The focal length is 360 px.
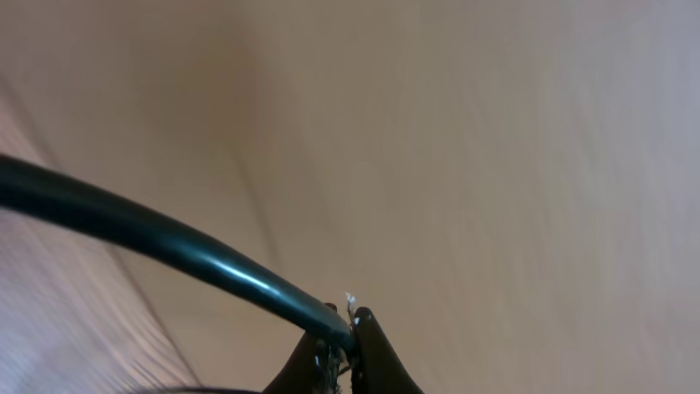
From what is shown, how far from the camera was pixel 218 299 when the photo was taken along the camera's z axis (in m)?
0.308

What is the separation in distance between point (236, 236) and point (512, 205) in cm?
20.4

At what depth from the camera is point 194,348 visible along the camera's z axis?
0.357 metres

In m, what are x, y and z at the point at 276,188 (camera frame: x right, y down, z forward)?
(-0.051, -0.006, 0.242)

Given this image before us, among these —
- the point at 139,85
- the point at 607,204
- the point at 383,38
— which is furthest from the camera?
the point at 607,204

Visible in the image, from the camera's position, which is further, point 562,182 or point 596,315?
point 596,315

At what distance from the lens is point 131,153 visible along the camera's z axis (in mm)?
264

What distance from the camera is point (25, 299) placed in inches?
10.43

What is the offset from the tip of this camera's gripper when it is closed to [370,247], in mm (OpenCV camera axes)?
(15, 3, 164)

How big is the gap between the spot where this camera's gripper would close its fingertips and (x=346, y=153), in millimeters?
148

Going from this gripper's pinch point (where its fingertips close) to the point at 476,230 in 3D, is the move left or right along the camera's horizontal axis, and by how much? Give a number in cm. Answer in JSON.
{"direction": "right", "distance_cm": 9.2}

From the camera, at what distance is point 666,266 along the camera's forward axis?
0.277 metres

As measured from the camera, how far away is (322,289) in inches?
10.91

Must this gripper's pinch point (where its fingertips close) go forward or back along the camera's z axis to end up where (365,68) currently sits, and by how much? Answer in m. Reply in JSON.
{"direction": "forward", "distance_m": 0.110}

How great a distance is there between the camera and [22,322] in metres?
0.262

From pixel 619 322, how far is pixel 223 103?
0.355 meters

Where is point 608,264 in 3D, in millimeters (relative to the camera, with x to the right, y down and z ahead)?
(202, 52, 276)

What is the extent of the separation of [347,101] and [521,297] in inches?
8.25

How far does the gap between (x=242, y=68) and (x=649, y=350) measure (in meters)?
0.401

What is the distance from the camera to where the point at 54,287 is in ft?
0.924

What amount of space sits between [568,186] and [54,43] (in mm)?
373

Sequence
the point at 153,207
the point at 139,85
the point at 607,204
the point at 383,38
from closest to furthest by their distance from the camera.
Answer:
the point at 383,38 < the point at 139,85 < the point at 607,204 < the point at 153,207

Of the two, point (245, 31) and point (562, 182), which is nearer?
point (245, 31)

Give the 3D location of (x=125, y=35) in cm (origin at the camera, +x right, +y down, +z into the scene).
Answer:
(-14.1, -10.1, 22.0)

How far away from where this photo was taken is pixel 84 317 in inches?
11.68

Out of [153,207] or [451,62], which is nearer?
[451,62]

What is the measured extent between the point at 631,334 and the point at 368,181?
271 mm
